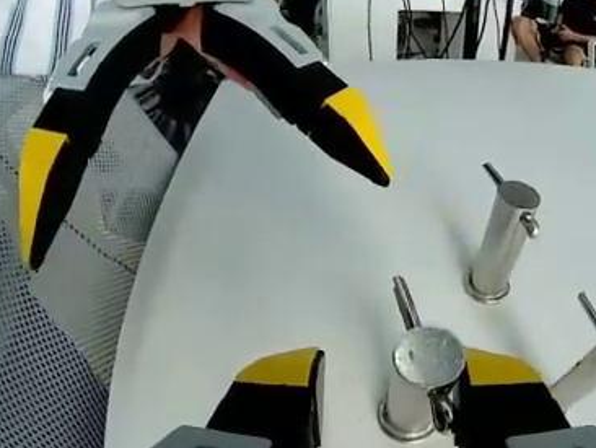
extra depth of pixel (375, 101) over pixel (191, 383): 19.6 cm
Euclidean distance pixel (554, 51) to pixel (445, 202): 209.7 cm
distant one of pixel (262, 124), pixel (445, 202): Pixel (262, 124)
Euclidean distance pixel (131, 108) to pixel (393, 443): 31.5 cm
